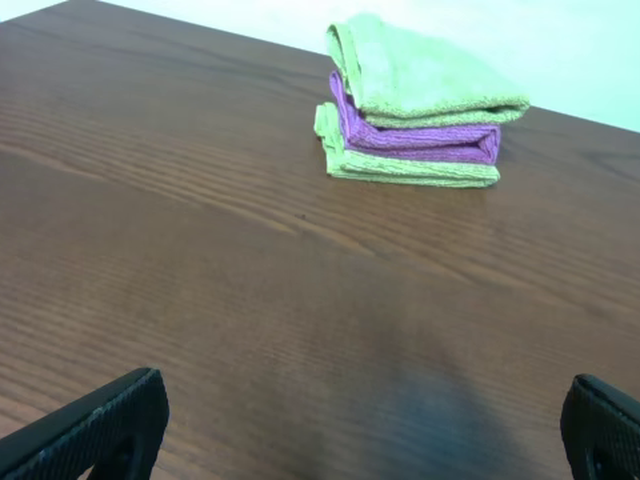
Is the green cloth at (x=419, y=84) more than 63 cm distant from the gripper fingertips along a straight line? Write 1 for yes and 0 for no. Answer: 0
Would the fingertips end up short of the purple cloth at (x=463, y=144) if the gripper moved forward exactly 70 cm? Write 1 for yes and 0 for no. Answer: 0
Is the purple cloth at (x=463, y=144) located left of the jaws in this frame? Write 1 for yes and 0 for no. Answer: 0
